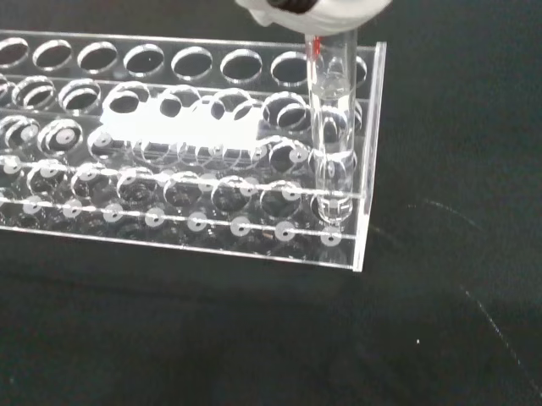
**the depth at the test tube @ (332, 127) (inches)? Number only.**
8.0

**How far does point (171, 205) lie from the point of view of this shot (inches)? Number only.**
9.9

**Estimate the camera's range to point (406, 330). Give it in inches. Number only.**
9.4

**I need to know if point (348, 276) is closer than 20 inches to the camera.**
Yes.

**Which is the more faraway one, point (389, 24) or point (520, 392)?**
point (389, 24)

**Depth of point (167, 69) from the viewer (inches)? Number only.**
9.8

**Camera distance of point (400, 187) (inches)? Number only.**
11.0

